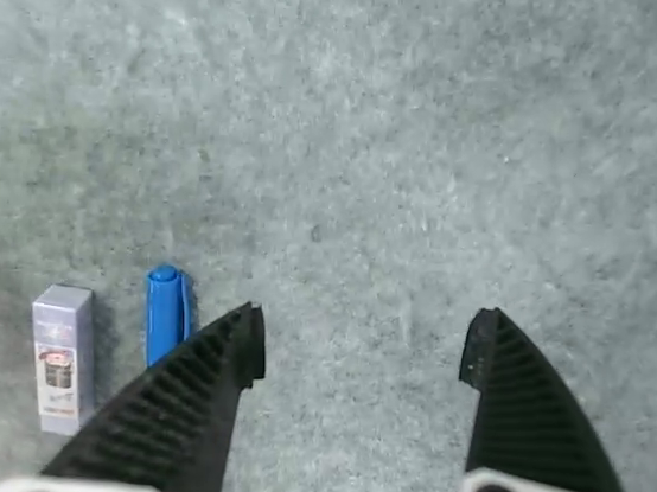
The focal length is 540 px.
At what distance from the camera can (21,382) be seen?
8.54 inches

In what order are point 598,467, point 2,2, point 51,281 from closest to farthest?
1. point 598,467
2. point 2,2
3. point 51,281

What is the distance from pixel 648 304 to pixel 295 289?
4.96 inches

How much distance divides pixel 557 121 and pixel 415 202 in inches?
1.97

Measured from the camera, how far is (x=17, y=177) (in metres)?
0.182

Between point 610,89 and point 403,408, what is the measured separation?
0.444 ft

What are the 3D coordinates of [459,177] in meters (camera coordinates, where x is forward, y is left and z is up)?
(0.181, -0.043, 0.023)

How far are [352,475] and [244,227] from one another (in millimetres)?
122

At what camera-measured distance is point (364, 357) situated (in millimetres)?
209

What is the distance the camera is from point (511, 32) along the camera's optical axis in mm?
165

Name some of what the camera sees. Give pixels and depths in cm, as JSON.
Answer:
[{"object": "blue pen", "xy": [166, 308], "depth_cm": 19.0}]

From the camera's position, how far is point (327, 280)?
19.6 centimetres

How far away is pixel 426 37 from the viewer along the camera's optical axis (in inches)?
6.50

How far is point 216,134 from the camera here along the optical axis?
0.176m

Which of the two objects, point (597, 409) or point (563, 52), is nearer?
point (563, 52)

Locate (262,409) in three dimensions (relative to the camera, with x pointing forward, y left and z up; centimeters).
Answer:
(22.0, 2.7, -6.7)

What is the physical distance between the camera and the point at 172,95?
17.1 cm

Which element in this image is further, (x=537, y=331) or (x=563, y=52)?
(x=537, y=331)
